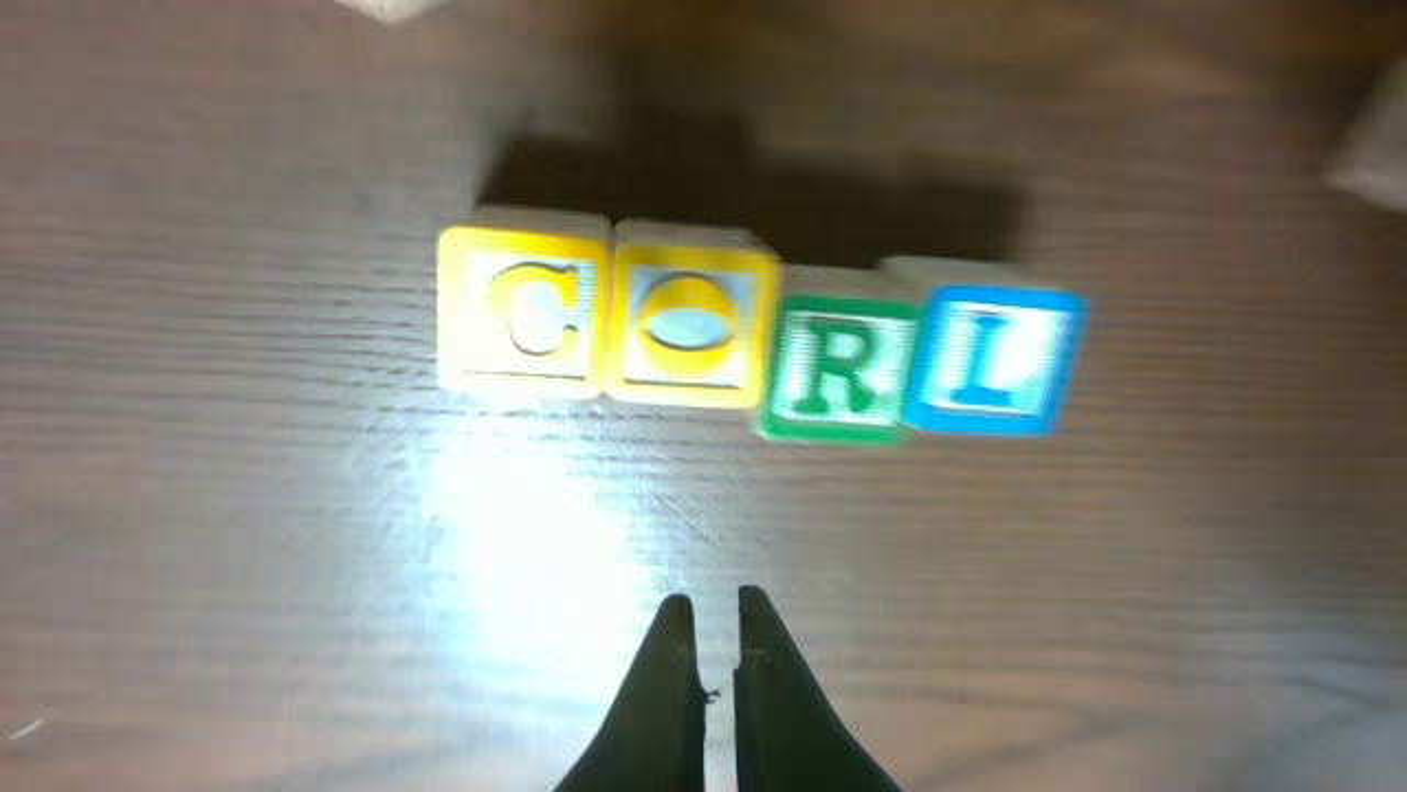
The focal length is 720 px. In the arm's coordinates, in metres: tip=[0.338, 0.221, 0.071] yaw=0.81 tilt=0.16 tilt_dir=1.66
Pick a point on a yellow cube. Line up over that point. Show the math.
Yellow cube: at (695, 276)
Spot straight below the gripper: (662, 435)
Offset right in the picture ~ 0.005 m
Offset up in the picture ~ 0.043 m
Picture right, in the arm's axes = (cos(yaw), sin(yaw)) = (cos(0.81), sin(0.81)) = (0.689, 0.724)
Picture up, in the arm's axes = (-sin(yaw), cos(yaw)) = (-0.724, 0.689)
Move = offset right * picture right + offset up * picture up = 0.005 * (0.689, 0.724) + 0.043 * (-0.724, 0.689) = (-0.028, 0.033) m
Goal = tip + move = (0.338, 0.221) + (-0.028, 0.033) = (0.310, 0.254) m
Length of the move = sqrt((-0.028)**2 + 0.033**2) = 0.043 m
Lined up already (within 0.02 m)? 0.043 >= 0.02, so no
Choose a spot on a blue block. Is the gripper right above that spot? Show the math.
Blue block: at (999, 333)
Spot straight below the gripper: (662, 435)
Offset right in the picture ~ 0.064 m
Offset up in the picture ~ 0.031 m
Picture right, in the arm's axes = (cos(yaw), sin(yaw)) = (cos(0.81), sin(0.81)) = (0.689, 0.724)
Picture up, in the arm's axes = (-sin(yaw), cos(yaw)) = (-0.724, 0.689)
Move = offset right * picture right + offset up * picture up = 0.064 * (0.689, 0.724) + 0.031 * (-0.724, 0.689) = (0.022, 0.068) m
Goal = tip + move = (0.338, 0.221) + (0.022, 0.068) = (0.360, 0.289) m
Length of the move = sqrt(0.022**2 + 0.068**2) = 0.071 m
Lined up (within 0.02 m)? 0.071 >= 0.02, so no
